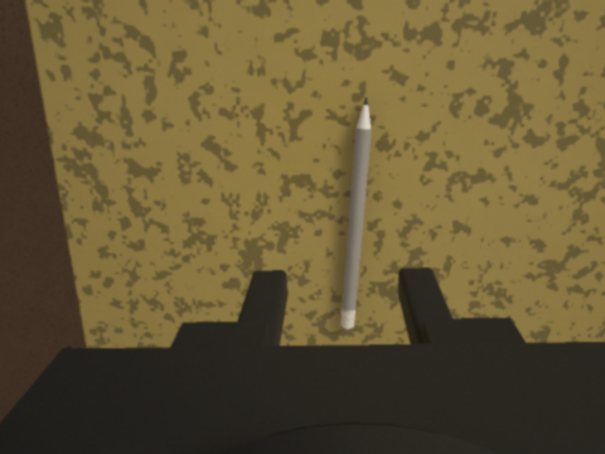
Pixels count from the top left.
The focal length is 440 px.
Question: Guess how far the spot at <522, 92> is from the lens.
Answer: 20 centimetres

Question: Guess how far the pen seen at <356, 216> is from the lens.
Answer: 22 centimetres

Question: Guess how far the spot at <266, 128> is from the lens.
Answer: 21 centimetres

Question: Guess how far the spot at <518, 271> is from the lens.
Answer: 23 centimetres

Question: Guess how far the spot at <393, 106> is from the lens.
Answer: 20 centimetres

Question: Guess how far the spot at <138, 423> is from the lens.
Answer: 7 centimetres

